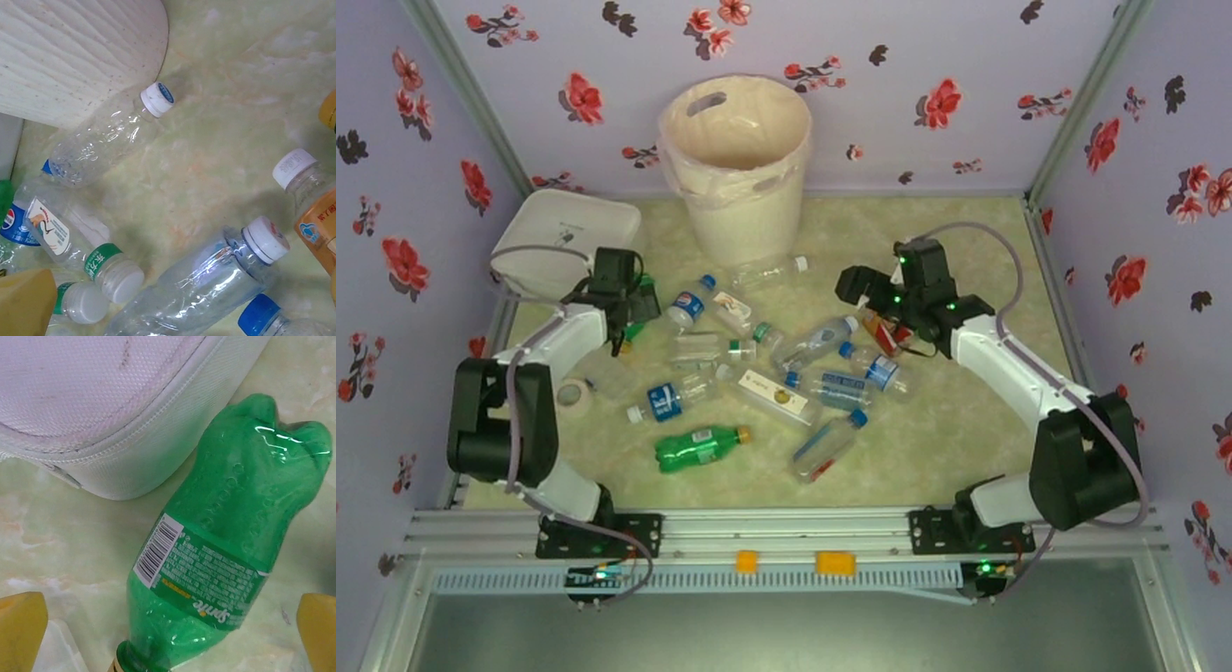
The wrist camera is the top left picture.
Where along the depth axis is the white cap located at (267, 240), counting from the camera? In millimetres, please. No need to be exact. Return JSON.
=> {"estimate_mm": 190}
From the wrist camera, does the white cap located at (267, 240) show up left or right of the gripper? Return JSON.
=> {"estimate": "right"}
